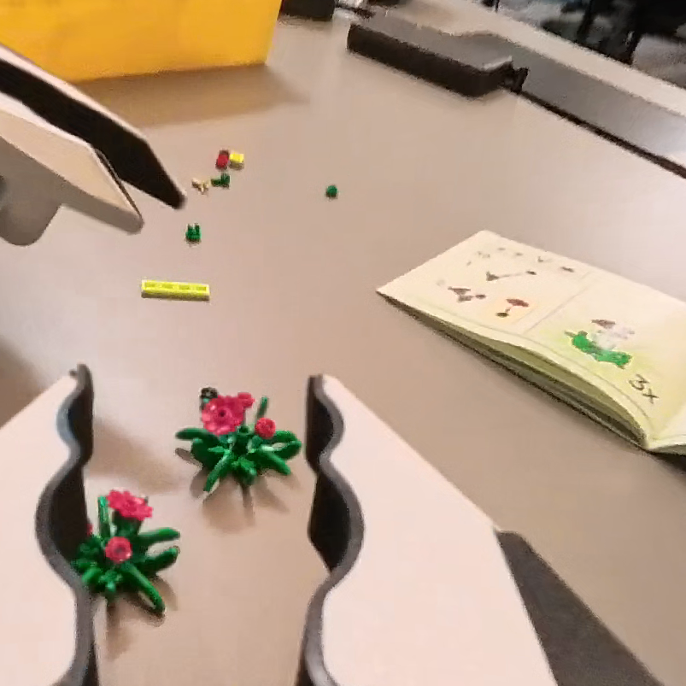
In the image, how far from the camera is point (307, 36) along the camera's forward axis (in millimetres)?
666

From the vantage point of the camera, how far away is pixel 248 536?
223mm

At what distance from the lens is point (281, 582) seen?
0.21 meters

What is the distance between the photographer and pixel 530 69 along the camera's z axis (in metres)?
0.70

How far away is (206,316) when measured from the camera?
0.31 meters

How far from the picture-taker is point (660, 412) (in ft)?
1.05

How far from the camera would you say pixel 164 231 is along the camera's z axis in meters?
0.36

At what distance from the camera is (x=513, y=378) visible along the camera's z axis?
1.079 ft
